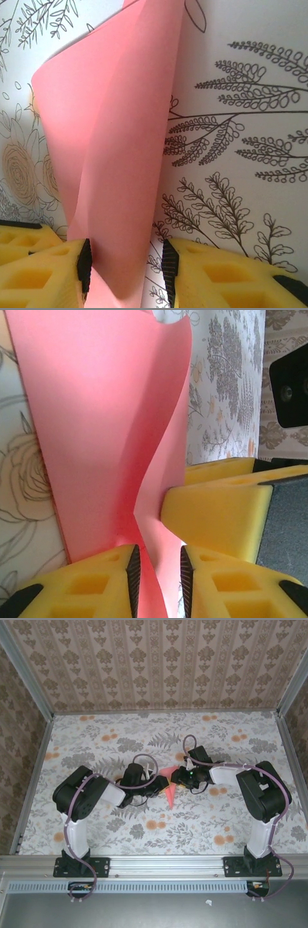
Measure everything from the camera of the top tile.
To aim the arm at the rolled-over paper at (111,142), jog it 6 mm left and 36 mm up.
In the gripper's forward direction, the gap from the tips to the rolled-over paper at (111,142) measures 17 mm.
